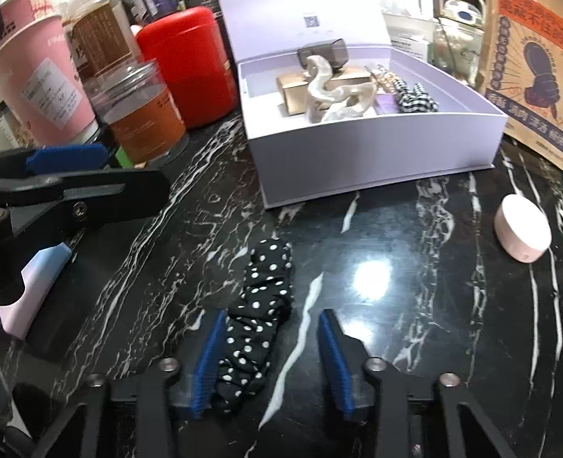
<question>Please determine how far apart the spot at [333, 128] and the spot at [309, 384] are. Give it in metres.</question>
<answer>Roughly 0.142 meters</answer>
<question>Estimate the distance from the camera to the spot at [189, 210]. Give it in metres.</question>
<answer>Roughly 0.200 meters</answer>
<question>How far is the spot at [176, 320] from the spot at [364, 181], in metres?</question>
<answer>Roughly 0.158 meters</answer>
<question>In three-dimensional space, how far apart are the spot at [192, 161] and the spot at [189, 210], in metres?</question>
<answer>Roughly 0.075 meters</answer>
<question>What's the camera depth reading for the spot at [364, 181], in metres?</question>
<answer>Roughly 0.177 meters</answer>
